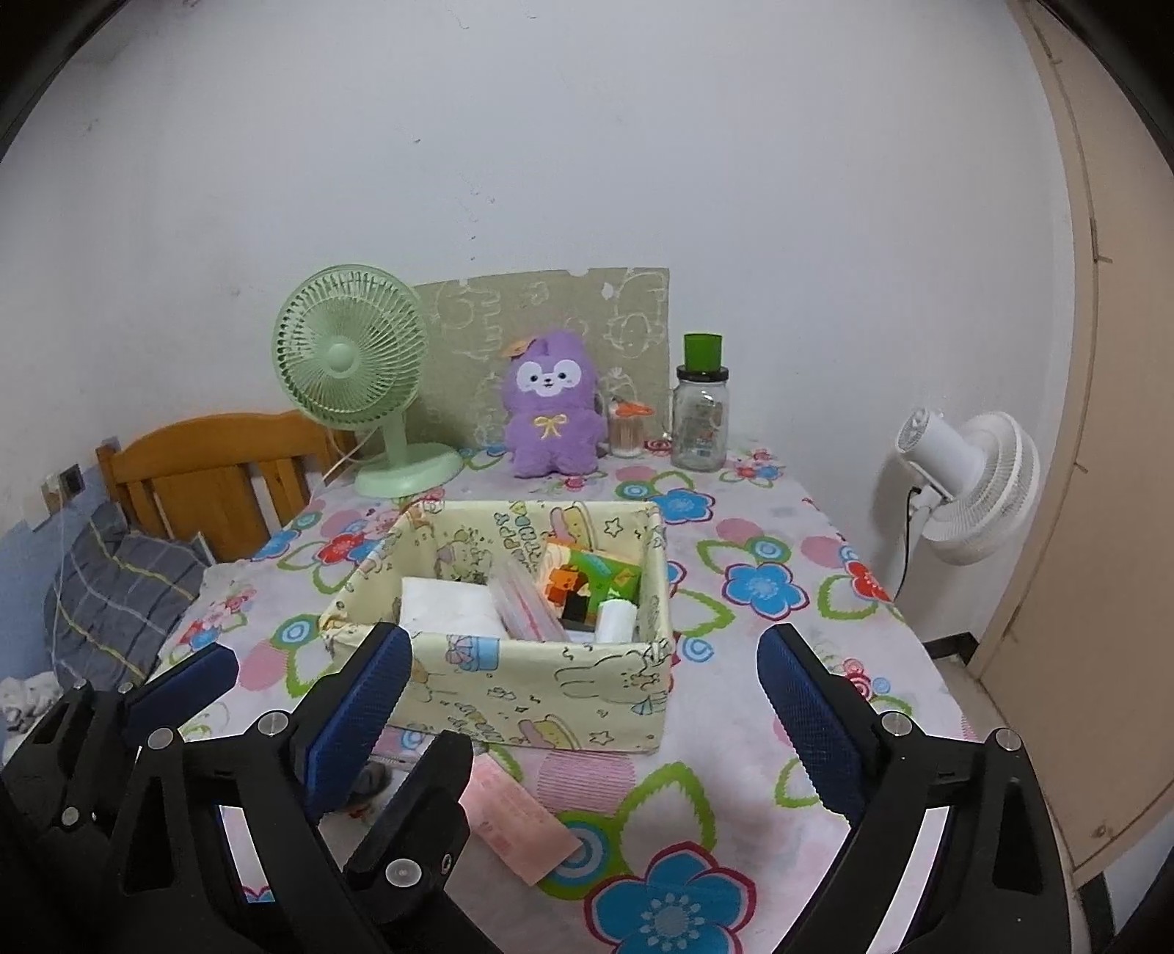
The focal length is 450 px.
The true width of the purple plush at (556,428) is 5.1 in.
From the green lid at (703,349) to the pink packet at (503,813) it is 22.0 in.
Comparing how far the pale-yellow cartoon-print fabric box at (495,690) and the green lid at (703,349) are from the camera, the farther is the green lid.
